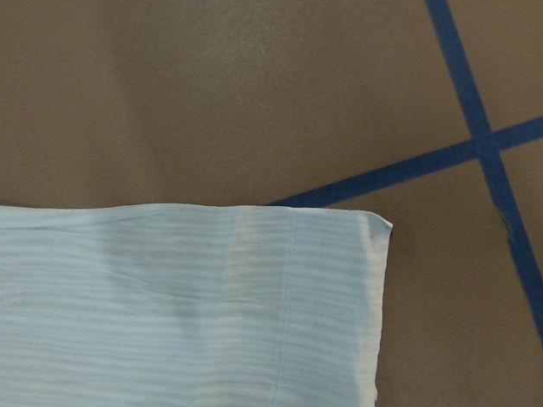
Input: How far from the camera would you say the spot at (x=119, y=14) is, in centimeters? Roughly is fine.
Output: 21 cm.
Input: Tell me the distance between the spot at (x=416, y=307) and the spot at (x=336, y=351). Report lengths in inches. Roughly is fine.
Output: 2 in.
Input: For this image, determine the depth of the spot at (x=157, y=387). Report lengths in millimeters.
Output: 199 mm.
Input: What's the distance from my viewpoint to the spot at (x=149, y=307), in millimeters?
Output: 200 mm.
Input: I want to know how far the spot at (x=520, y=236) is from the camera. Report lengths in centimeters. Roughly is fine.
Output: 19 cm.
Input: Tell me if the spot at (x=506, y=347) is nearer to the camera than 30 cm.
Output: Yes.
